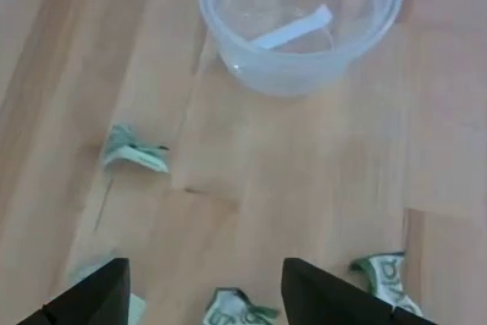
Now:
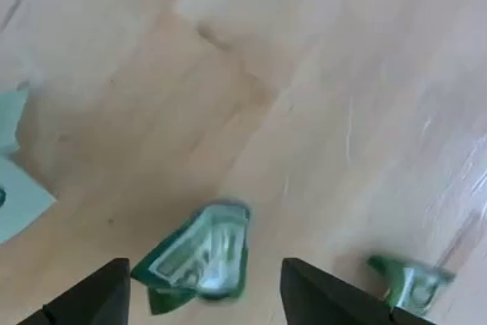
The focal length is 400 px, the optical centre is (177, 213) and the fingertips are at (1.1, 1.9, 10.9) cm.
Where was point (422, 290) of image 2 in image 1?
[387, 267]
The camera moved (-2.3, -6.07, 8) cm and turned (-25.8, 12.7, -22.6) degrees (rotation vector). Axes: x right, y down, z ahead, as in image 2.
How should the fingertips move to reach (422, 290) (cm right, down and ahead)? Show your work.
In image 1: (387, 267)
Lens distortion: small
Without the rotation = (387, 267) rotated by (25.8, -12.7, 22.6) degrees = (286, 145)
Disparity in y = 145 - 290 = -145 px
Pixels from centre = 145 - 213 = -68 px
Depth = (focal length * move down - pixels from centre * move ahead) / disparity = (400 * (-6.07) - (-68) * 8) / (-145) = (-2428 - (-544)) / (-145) = -1884 / (-145) = 13.0 cm
Right of the camera = (x - centre x) * depth / focal length = (422 - 177) * 13.0 / 400 = 8.0 cm
Down from the camera = (y - centre y) * depth / focal length = (290 - 213) * 13.0 / 400 = 2.5 cm
Offset = (right, down, depth) - fingertips = (8.0, 2.5, 13.0) - (1.1, 1.9, 10.9) = (6.9, 0.6, 2.1) cm
Between the fingers? no
